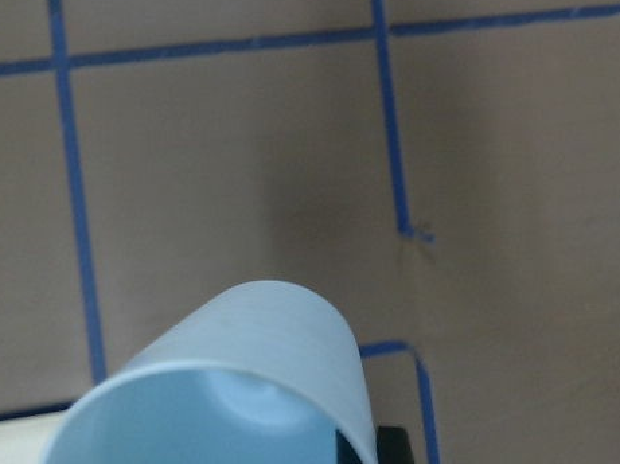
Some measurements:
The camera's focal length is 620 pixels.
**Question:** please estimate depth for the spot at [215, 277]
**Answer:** Estimated at 0.472 metres.

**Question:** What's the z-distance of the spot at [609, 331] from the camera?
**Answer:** Its depth is about 0.512 metres.

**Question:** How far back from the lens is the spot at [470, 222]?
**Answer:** It's 0.499 metres away.

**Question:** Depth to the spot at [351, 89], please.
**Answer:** Depth: 0.490 metres.

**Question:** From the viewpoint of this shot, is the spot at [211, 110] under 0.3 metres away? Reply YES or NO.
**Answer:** NO

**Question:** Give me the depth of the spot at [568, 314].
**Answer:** That's 0.508 metres.

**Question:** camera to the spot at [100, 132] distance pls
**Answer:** I'd estimate 0.464 metres.

